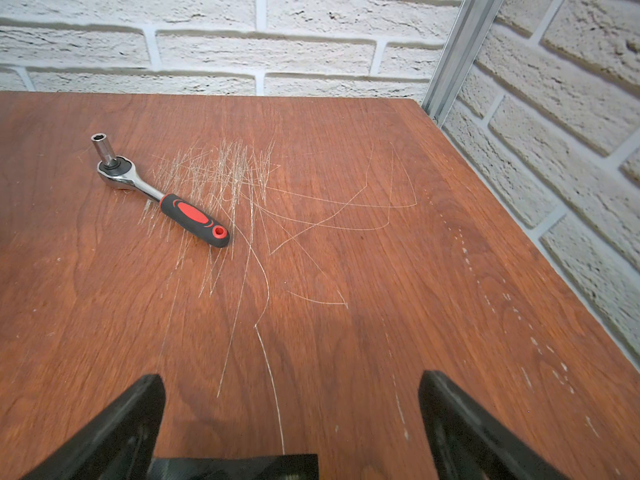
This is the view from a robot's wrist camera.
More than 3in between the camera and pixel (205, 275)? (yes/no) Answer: Yes.
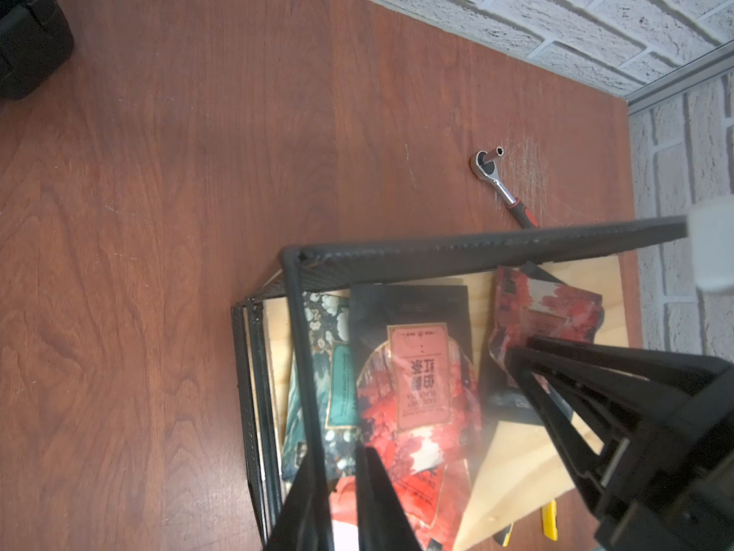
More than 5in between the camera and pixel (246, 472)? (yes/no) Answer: Yes.
